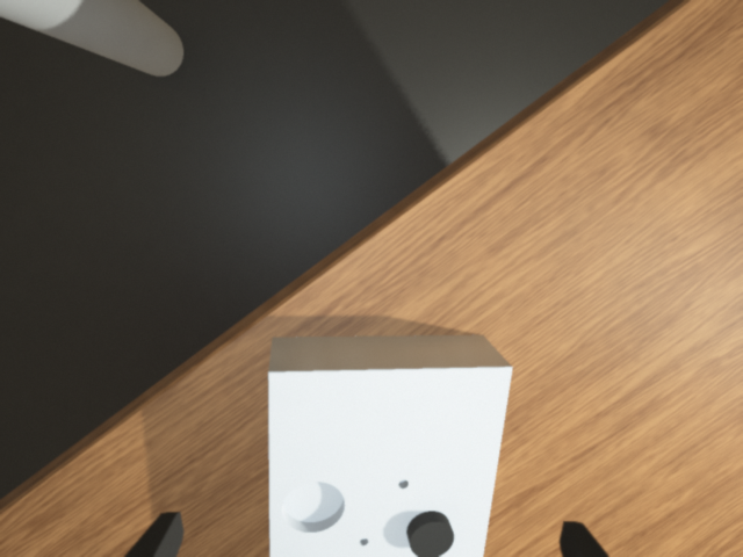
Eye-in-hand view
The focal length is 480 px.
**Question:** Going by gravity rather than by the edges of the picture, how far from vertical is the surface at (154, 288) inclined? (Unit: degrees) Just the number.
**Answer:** 90

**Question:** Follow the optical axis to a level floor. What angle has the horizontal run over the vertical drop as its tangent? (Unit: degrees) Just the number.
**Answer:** 19

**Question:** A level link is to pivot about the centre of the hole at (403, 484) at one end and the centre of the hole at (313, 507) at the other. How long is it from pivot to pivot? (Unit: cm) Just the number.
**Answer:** 6

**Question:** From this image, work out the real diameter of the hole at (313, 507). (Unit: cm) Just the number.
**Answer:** 4

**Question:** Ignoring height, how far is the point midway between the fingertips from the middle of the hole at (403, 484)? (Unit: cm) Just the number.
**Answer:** 14

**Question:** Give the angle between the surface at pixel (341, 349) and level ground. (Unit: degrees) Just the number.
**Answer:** 90

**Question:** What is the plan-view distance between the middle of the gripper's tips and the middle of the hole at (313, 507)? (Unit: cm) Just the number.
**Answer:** 15

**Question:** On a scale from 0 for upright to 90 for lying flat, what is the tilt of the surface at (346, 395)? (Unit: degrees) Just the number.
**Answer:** 90

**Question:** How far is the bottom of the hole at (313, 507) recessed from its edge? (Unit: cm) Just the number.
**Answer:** 1

